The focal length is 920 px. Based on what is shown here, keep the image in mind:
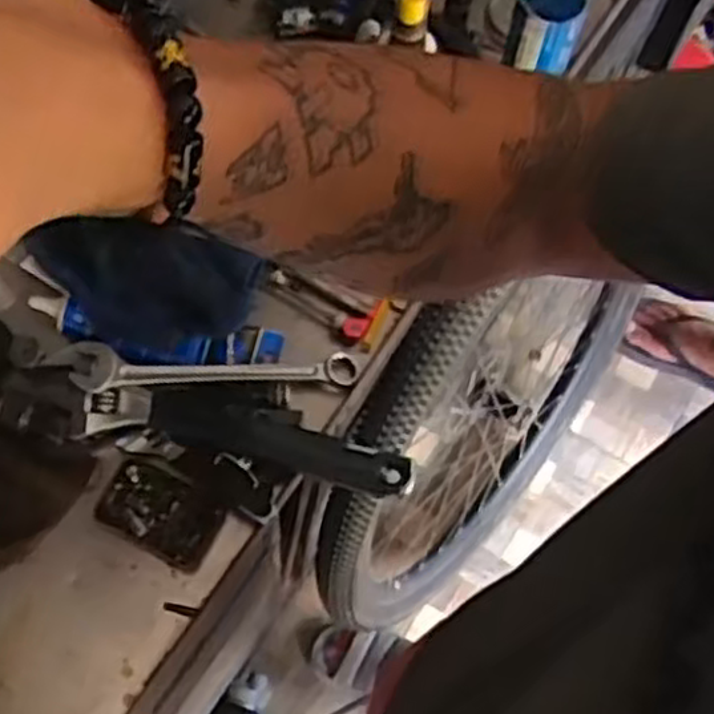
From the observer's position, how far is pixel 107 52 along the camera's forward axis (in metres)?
0.213

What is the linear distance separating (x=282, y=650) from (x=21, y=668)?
90.9 cm

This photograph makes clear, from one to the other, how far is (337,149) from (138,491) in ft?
1.548

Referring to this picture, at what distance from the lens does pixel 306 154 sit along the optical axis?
26.5cm

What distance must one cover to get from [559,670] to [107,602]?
397 mm

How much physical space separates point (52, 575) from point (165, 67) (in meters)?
0.543

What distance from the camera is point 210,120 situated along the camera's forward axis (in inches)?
9.30

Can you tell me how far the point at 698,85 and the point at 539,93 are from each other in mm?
52

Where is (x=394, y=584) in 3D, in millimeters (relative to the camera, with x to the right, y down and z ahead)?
(53, 351, 1384)

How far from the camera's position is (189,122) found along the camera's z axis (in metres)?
0.216

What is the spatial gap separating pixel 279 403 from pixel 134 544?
0.522 feet

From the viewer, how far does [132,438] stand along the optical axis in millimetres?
703

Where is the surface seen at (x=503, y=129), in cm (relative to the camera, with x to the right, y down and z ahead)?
(4.7, -7.4, 33.6)

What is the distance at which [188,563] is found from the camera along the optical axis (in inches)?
26.20

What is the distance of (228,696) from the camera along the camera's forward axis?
1.424 m

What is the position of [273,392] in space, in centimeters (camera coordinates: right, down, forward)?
(-6.9, 3.2, 72.9)

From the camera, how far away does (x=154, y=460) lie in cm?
70.0

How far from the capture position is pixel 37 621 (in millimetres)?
649
